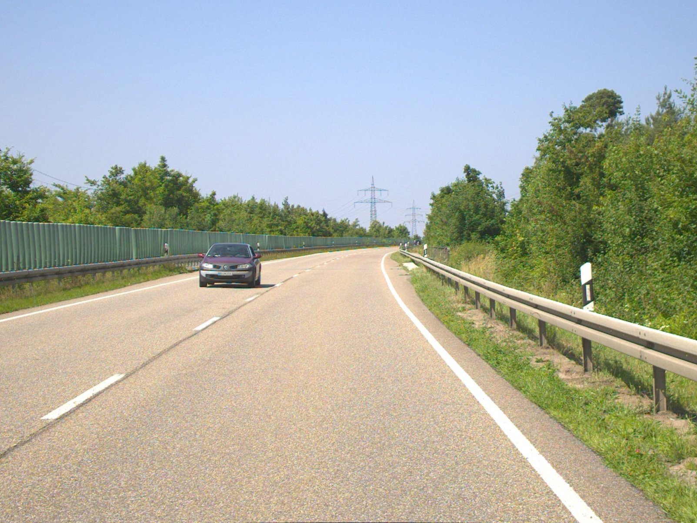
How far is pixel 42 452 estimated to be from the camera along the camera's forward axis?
34.4 feet

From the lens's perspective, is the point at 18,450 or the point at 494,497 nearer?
the point at 494,497

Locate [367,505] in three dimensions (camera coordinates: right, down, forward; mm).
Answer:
(108, 1382, 8522)

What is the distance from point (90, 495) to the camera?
8897 mm

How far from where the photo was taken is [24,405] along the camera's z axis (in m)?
13.4

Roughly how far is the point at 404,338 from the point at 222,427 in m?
10.5

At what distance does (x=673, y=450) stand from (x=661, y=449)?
373mm

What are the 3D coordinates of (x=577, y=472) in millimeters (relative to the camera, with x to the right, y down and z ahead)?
(1489, 1363, 9701)

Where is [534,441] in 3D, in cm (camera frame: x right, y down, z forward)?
(139, 134, 1116)

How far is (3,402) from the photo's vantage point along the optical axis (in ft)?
44.6

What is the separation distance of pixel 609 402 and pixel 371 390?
2.45m

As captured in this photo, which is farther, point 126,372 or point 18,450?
point 126,372

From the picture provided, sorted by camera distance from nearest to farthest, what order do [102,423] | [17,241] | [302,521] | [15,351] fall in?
[302,521], [102,423], [15,351], [17,241]

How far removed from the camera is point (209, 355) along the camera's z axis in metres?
19.0

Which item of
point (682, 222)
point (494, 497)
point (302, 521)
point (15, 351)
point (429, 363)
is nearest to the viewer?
point (302, 521)

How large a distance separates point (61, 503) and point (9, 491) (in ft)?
1.69

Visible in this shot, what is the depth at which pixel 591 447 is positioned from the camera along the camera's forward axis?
1086 cm

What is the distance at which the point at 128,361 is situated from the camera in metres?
17.9

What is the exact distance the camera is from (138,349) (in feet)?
64.0

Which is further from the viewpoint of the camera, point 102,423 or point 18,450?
point 102,423

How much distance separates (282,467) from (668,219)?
21.6m

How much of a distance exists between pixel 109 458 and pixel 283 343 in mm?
10702

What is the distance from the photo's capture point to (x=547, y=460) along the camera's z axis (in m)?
10.2
